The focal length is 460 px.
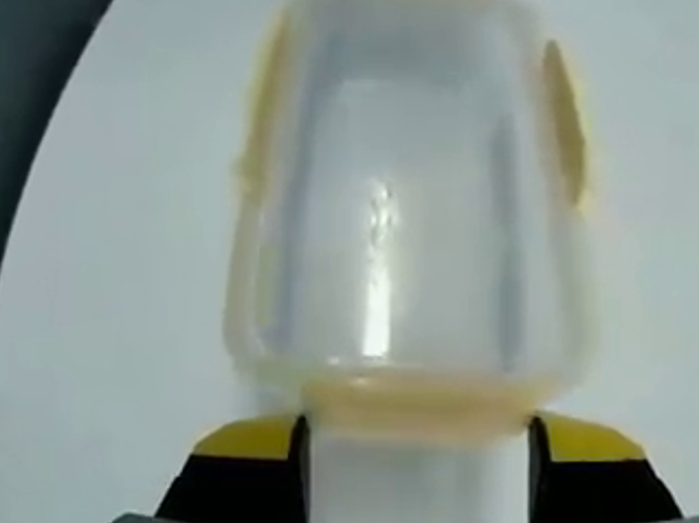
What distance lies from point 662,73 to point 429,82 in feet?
0.584

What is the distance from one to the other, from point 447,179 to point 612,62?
15.8 cm

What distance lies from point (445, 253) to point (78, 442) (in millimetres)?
203

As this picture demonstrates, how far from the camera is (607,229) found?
0.217 meters

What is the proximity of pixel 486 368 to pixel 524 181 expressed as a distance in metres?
0.093

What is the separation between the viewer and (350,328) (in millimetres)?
189

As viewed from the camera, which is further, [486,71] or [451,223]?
[486,71]

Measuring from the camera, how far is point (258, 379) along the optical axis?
0.652 ft

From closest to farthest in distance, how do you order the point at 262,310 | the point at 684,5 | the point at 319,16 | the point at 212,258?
the point at 262,310 → the point at 212,258 → the point at 319,16 → the point at 684,5

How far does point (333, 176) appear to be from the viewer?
219mm

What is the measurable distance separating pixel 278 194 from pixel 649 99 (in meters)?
0.240

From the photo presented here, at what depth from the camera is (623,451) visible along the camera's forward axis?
0.247 ft

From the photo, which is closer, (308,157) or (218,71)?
(308,157)

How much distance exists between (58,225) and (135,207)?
0.169 feet

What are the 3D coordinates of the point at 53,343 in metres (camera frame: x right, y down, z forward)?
(-0.153, 0.046, 0.203)

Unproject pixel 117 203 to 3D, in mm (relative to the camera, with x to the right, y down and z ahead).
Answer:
(-124, -28, 225)

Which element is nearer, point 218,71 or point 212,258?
point 212,258

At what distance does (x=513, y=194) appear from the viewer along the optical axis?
214mm

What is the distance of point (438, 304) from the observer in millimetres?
200

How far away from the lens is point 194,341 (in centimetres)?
20.4

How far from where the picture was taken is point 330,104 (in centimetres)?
22.9

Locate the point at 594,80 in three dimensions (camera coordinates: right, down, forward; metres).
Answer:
(0.152, -0.112, 0.246)

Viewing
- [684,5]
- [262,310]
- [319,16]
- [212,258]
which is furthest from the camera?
[684,5]
